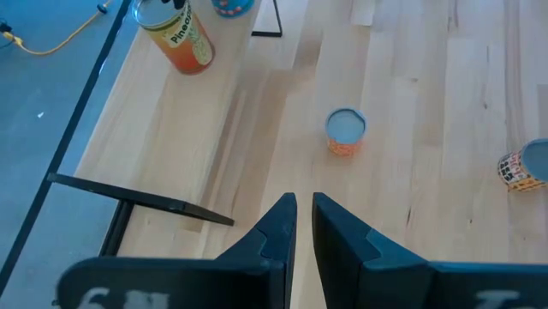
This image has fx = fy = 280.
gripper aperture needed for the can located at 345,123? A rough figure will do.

Approximately 6 cm

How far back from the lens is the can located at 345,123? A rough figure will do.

Approximately 45 cm

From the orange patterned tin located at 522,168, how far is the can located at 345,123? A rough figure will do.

Approximately 25 cm

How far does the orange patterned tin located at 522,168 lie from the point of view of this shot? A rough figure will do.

Approximately 39 cm

